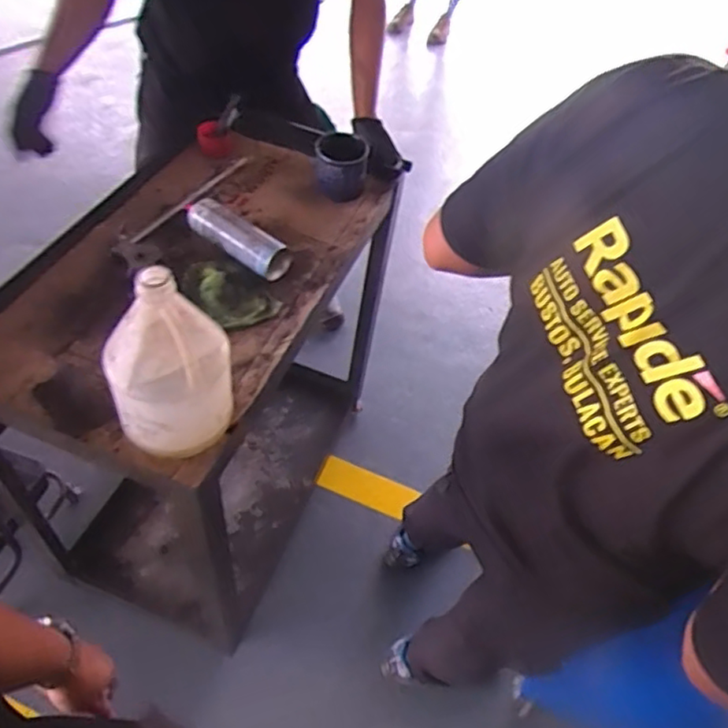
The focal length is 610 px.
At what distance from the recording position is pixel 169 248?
1087 mm

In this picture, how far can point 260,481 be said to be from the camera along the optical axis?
5.441 ft

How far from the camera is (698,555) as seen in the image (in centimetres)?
45.3

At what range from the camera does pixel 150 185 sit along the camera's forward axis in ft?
3.87

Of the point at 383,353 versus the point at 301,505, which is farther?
the point at 383,353

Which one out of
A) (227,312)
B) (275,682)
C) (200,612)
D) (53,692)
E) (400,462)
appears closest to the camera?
(53,692)

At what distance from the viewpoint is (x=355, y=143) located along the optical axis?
120.9 centimetres

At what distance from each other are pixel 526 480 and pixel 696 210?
1.015 feet

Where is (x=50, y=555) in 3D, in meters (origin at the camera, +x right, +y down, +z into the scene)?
(-0.733, 0.448, 1.430)

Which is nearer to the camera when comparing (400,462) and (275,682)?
(275,682)

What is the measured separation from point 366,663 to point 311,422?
662 millimetres

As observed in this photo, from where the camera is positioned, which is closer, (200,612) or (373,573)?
(200,612)

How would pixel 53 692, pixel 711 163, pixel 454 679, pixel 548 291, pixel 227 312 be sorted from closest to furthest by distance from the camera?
1. pixel 711 163
2. pixel 548 291
3. pixel 53 692
4. pixel 227 312
5. pixel 454 679

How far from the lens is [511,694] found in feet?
4.53

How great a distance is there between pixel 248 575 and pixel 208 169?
0.95m

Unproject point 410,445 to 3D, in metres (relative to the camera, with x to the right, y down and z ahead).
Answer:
(0.144, 0.255, 1.915)

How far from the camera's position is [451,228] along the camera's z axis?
65.9 cm

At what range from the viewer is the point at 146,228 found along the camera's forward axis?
110.5cm

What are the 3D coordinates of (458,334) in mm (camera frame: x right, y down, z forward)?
(343, -107, 2212)

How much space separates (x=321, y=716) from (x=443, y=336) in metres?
1.25

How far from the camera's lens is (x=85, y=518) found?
156.7 cm

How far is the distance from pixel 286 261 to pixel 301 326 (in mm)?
155

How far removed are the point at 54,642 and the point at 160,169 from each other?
87.2 cm
